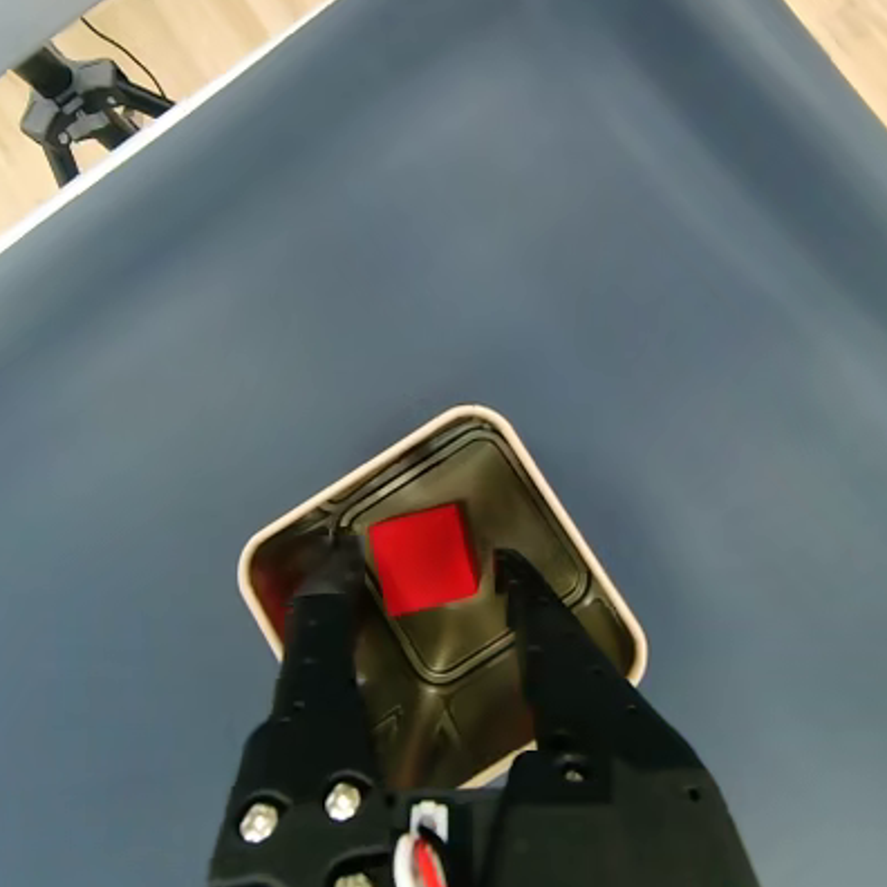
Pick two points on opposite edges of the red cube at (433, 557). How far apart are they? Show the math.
Real size ≈ 2.7 cm
Edges: (377, 572), (470, 548)
Apparent size = √((470 − 377)² + (572 − 548)²) = 96 px
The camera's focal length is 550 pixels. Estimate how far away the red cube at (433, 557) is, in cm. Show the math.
Depth = focal length × real size / apparent size = 550 × 2.7 / 96 = 15.5 cm
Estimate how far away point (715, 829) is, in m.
0.075
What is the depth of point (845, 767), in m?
0.168
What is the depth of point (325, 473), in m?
0.193
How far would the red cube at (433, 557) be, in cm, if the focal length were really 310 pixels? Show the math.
Depth = focal length × real size / apparent size = 310 × 2.7 / 96 = 8.7 cm
